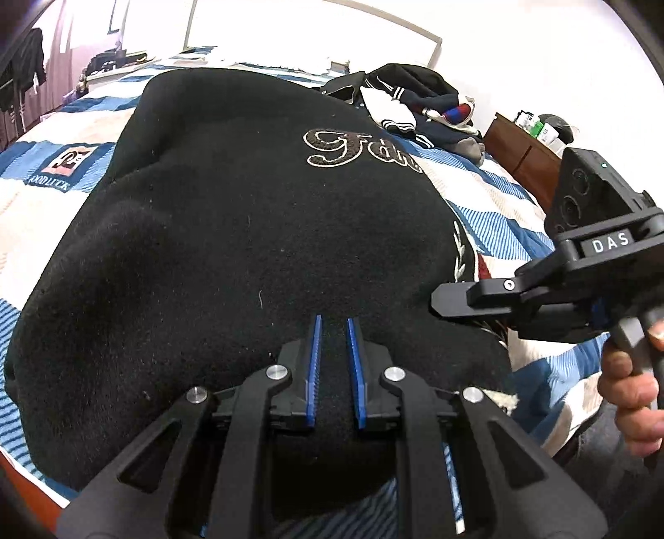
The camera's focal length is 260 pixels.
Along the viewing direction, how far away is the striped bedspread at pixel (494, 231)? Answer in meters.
0.377 m
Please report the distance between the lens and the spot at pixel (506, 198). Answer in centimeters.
55.5 cm
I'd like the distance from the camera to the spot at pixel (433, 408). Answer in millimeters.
61 mm
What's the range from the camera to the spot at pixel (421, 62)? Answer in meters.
1.311 m
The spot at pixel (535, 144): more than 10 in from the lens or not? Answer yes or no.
yes
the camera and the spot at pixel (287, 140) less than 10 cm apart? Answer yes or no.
no
